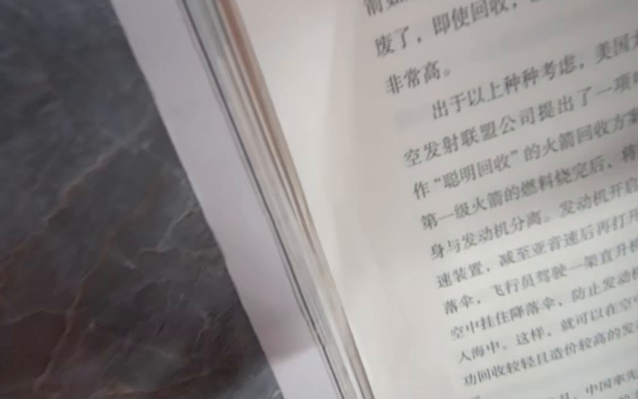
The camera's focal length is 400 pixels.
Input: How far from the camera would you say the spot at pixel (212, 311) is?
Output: About 10.8cm.
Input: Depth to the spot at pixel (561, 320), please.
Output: 10.9cm, roughly.
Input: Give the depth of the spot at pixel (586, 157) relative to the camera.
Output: Around 9.4cm.
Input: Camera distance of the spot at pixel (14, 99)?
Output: 8.7cm, roughly.
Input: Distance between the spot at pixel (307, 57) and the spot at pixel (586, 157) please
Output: It's about 7.2cm.
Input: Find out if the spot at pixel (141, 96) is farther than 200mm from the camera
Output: No
